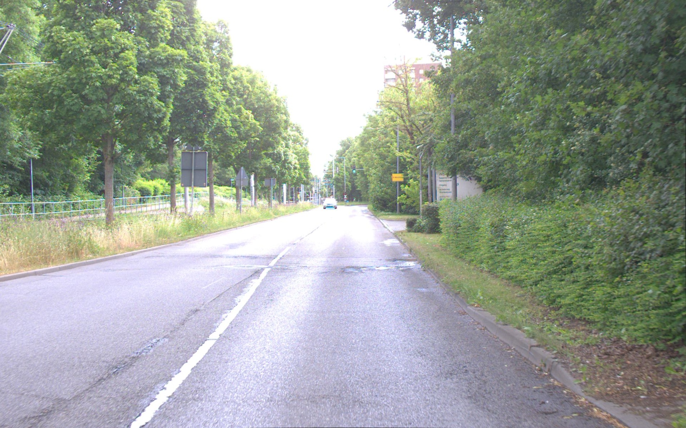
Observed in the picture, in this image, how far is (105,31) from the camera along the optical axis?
36.2 metres

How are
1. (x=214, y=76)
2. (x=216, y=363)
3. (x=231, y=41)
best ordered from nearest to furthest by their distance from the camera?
(x=216, y=363) → (x=214, y=76) → (x=231, y=41)

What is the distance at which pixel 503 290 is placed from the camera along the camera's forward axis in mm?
17915

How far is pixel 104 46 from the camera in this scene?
119ft

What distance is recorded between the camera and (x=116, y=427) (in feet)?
27.0

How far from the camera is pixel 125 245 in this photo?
3323cm

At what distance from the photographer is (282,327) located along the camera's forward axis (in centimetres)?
1451

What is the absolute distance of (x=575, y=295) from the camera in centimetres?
1373

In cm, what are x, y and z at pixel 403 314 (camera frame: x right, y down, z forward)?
(84, 139, 1629)

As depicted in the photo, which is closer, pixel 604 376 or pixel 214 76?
pixel 604 376

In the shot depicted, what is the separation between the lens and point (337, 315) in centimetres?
1616

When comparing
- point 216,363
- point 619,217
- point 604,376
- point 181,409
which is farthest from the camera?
point 619,217

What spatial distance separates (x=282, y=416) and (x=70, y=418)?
1467mm

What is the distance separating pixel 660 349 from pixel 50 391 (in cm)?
507

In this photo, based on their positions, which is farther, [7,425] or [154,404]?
[154,404]

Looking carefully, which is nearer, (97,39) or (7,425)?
(7,425)

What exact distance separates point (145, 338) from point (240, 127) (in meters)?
49.6

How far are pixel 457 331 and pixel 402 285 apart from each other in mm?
7220

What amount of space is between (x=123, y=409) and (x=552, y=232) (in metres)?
7.65

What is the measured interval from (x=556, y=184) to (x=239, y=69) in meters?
45.6

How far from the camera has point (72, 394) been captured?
9.53 metres

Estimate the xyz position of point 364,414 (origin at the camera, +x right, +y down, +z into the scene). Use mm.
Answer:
(175, 1467, 8822)

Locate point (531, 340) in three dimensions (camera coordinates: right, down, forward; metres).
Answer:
(1.92, 1.32, 12.35)
